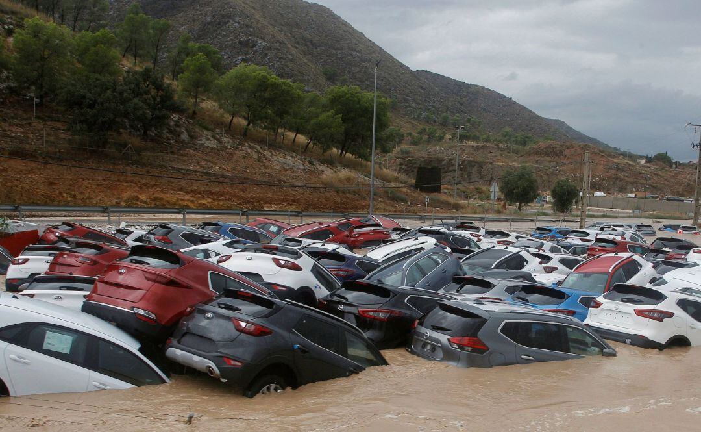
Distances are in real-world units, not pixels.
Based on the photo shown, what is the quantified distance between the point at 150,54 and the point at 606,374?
7919cm

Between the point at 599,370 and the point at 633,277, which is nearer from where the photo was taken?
the point at 599,370

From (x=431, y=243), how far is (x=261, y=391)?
10.3 m

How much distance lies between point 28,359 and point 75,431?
3.11ft

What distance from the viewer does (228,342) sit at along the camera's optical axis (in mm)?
6098

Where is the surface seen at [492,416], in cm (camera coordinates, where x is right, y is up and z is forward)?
(153, -216, 638)

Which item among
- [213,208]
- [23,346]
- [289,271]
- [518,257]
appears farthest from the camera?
[213,208]

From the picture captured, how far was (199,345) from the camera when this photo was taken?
20.5 feet

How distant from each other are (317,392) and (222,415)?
1180mm

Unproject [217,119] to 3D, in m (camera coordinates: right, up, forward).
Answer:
(-13.19, 9.55, 58.94)

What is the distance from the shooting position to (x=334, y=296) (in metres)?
9.38

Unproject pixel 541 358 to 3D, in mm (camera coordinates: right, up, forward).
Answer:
(2645, -1983, 8234)

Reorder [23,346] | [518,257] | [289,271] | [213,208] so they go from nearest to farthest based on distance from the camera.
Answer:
1. [23,346]
2. [289,271]
3. [518,257]
4. [213,208]

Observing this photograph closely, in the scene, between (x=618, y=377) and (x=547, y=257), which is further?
(x=547, y=257)

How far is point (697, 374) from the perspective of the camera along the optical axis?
29.3ft

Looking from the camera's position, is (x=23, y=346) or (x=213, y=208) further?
(x=213, y=208)

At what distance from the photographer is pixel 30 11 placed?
61969 mm

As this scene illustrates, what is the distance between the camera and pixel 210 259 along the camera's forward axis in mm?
13414

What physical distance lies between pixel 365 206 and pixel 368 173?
1366cm

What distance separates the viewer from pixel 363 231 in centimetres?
2302

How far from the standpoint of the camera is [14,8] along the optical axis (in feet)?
190

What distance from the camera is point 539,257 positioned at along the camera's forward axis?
17156mm

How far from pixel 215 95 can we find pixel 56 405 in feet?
188
